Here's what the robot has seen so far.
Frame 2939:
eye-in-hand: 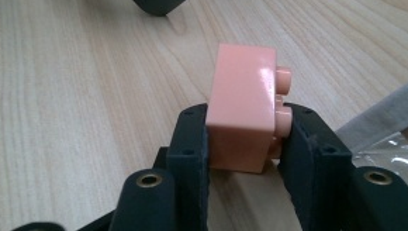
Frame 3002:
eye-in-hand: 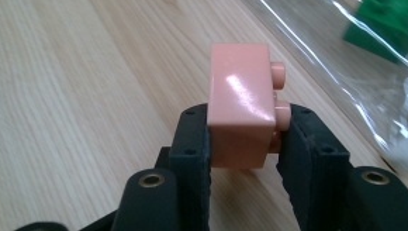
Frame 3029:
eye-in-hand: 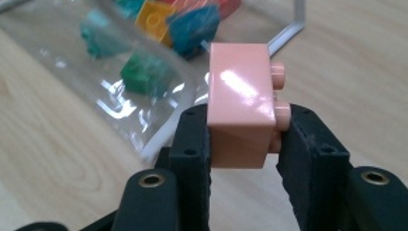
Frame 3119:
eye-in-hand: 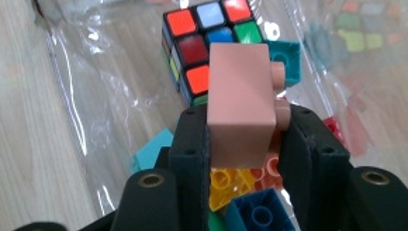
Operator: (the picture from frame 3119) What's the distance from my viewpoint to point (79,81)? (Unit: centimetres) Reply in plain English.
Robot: About 22.7 cm.
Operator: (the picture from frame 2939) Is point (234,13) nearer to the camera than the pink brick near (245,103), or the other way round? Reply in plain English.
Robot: The pink brick near (245,103) is nearer the lens.
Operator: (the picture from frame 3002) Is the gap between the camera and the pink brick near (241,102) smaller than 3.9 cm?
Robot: No
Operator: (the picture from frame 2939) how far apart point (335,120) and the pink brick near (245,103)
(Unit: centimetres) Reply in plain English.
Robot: Just about 5.7 cm.
